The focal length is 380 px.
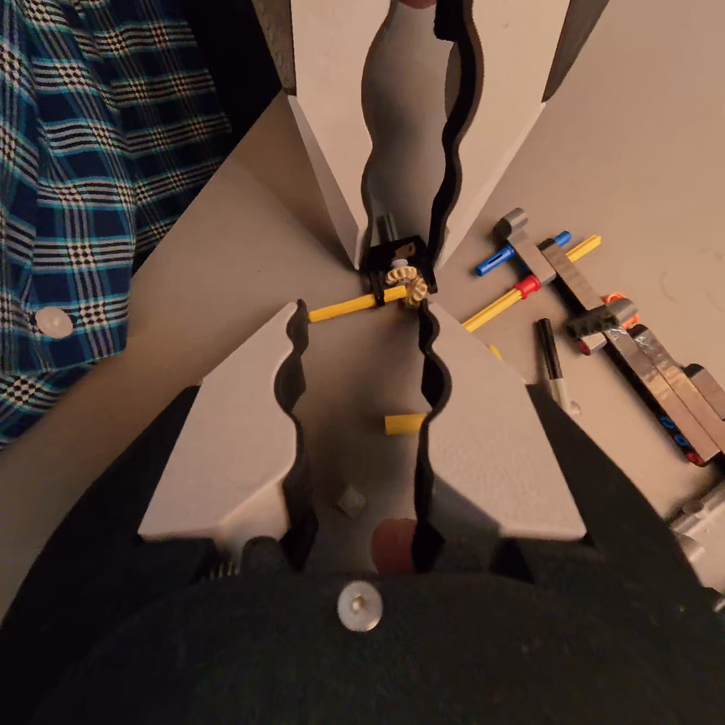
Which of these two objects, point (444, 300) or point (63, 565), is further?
point (444, 300)

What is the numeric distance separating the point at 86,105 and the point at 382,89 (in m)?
0.116

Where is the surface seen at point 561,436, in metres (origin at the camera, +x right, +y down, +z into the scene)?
(0.041, 0.015, 0.080)

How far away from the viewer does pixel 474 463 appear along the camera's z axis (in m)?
0.074

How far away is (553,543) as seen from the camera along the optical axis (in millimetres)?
63

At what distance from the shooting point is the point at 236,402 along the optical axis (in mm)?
88

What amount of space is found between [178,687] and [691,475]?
18.0 cm

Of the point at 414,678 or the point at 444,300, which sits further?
the point at 444,300

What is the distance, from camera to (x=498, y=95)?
10.2cm

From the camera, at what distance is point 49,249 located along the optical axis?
0.389 ft

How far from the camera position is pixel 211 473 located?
0.072m

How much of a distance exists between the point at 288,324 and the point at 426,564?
0.331ft

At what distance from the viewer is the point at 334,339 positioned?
0.503 ft

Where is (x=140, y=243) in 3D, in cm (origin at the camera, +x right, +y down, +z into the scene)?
(-11.2, -6.1, 19.0)

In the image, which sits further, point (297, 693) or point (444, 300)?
point (444, 300)

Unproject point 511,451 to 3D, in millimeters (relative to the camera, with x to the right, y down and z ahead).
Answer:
(29, 17, 77)

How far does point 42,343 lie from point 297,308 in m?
0.077

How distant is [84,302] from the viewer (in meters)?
0.127

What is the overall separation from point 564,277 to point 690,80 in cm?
11.9

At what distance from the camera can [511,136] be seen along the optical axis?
110mm

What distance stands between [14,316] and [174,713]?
0.338ft
